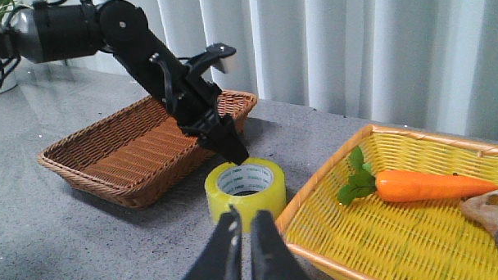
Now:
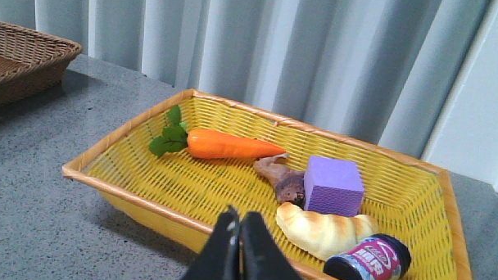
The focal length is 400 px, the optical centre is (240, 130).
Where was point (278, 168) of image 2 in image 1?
[494, 211]
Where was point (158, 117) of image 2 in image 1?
[341, 163]
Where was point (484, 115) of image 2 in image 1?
out of view
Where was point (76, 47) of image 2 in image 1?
[252, 98]
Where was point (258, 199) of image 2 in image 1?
[473, 249]
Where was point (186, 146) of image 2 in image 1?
[375, 190]
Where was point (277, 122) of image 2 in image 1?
[480, 152]
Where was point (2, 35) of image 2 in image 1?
hidden
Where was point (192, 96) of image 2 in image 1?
[372, 132]
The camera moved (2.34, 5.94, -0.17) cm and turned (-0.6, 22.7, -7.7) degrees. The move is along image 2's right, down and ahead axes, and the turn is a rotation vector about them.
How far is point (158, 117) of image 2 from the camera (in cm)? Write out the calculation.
Match in image 1: (341, 163)
Lens distortion: small
Without the rotation = (341, 163) rotated by (0.6, -22.7, 7.7) degrees = (176, 161)
Disparity in y = 161 - 117 = 44 px
Pixels from centre = 161 - 130 = 31 px
Depth = (focal length × move down - pixels from centre × move ahead) / disparity = (400 × 5.94 - 31 × (-0.17)) / 44 = (2376 - (-5.27)) / 44 = 2381.27 / 44 = 54.1 cm
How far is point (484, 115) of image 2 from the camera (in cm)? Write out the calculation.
Match in image 1: out of view, so can't triangulate
Depth by eye ≈ 63.9 cm
